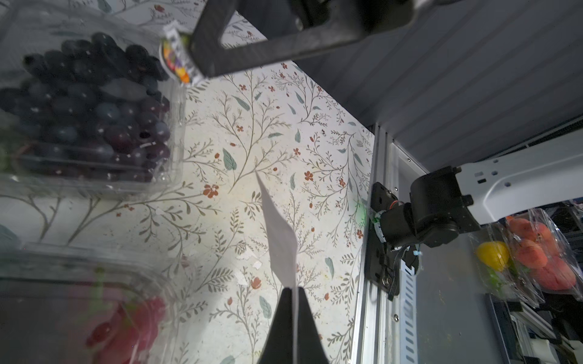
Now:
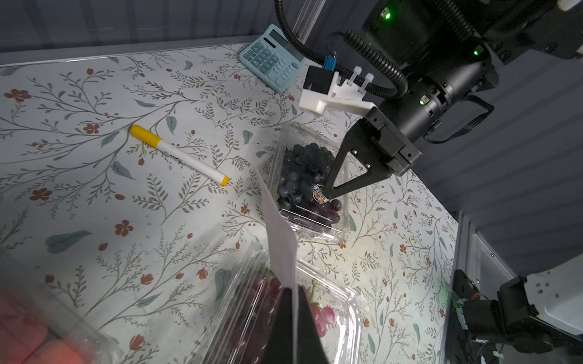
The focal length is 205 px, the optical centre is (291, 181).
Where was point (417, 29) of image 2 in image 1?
moved
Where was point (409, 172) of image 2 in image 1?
[315, 87]
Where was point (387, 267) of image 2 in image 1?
[287, 203]
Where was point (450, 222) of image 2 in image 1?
[366, 135]
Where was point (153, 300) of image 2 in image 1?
out of view
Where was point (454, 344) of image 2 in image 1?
[373, 262]
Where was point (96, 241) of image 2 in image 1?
out of view
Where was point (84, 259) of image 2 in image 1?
out of view
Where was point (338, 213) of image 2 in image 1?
[160, 143]
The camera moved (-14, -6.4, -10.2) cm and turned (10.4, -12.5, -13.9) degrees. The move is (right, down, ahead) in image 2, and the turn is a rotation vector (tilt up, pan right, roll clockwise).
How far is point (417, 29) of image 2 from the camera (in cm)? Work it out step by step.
Match in image 1: it moved, so can't triangulate
Estimated depth ~ 19.4 cm
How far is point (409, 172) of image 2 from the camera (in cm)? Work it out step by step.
Match in image 1: (315, 87)
Lens distortion: small, but non-square pixels can throw off triangulation
Estimated depth ~ 58.5 cm
